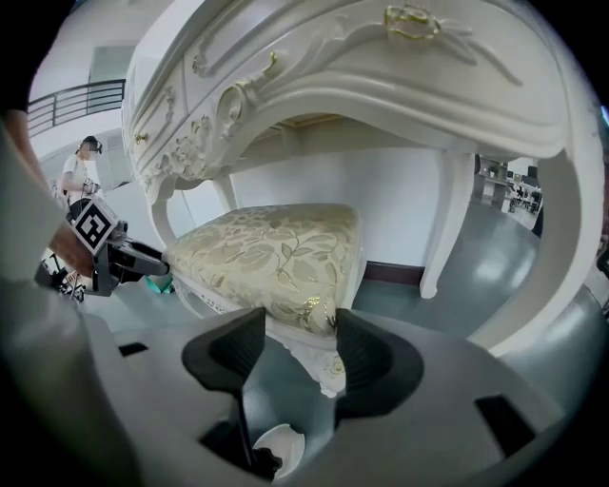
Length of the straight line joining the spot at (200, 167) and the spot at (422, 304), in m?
0.747
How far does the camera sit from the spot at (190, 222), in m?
1.135
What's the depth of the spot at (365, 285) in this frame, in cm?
59.8
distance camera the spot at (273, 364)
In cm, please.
39.0
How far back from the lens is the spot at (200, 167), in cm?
15.5
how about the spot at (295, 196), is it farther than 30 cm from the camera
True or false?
True
